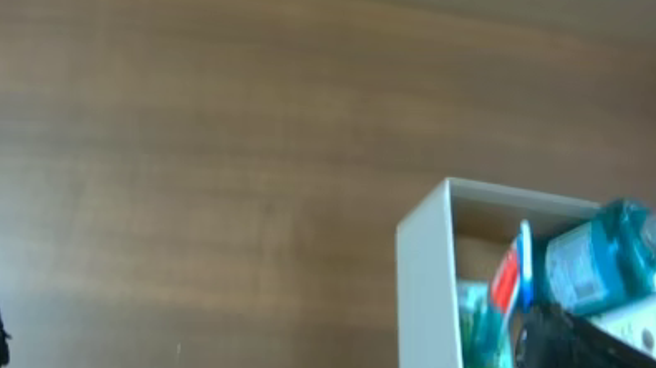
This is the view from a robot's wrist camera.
1. Camera-to-mouthwash bottle seen at (x=605, y=264) range?
40.7 centimeters
2. Could you work out how far sideways the hand needs to shift to line up with the mouthwash bottle seen at (x=605, y=264)?
right: 26.1 centimeters
